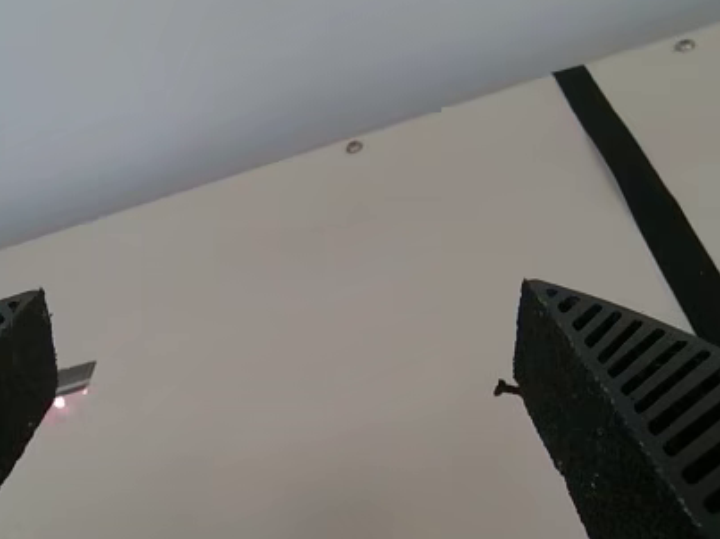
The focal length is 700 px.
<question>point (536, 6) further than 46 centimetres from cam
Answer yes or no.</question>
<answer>yes</answer>
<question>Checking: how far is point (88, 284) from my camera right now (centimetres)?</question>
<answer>56.8 centimetres</answer>
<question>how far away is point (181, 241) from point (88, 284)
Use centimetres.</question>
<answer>8.5 centimetres</answer>
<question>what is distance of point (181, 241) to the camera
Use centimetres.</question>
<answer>56.9 centimetres</answer>
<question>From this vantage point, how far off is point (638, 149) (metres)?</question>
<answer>0.471 metres</answer>
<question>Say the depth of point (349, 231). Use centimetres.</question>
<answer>50.5 centimetres</answer>
